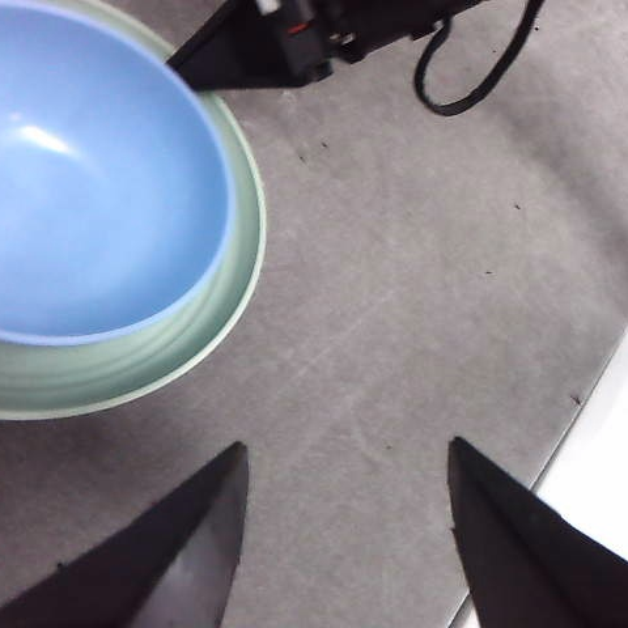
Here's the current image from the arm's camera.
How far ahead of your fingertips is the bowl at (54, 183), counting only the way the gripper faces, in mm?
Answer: Still 175 mm.
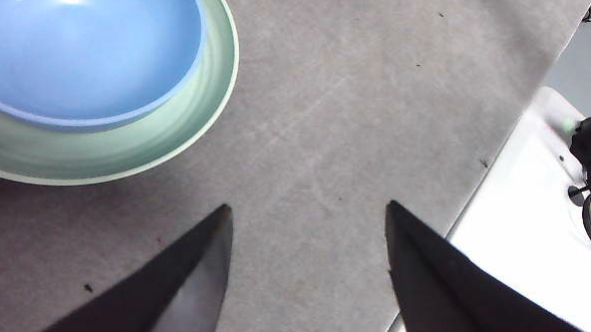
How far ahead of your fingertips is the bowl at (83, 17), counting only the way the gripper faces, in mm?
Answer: Still 191 mm.
